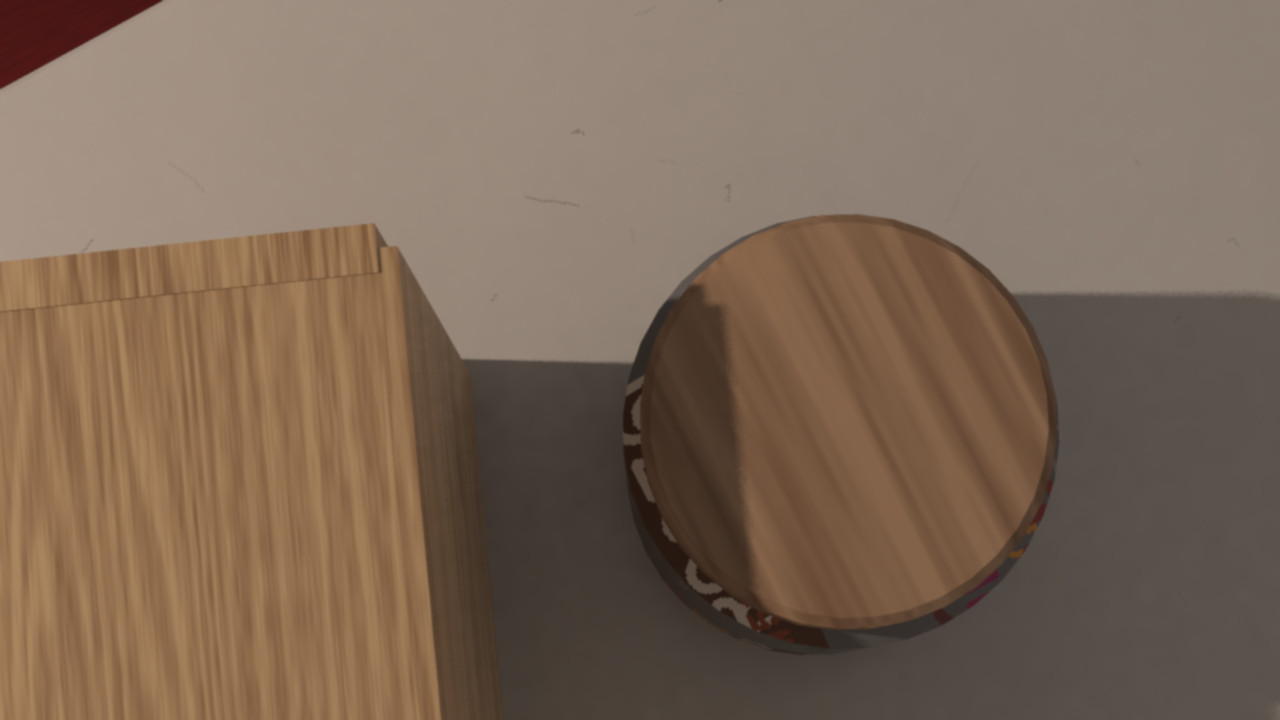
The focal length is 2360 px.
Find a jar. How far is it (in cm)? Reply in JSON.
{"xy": [838, 435], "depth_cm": 45.1}
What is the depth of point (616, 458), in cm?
56.7
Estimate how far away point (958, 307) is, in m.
0.454
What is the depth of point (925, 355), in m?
0.453
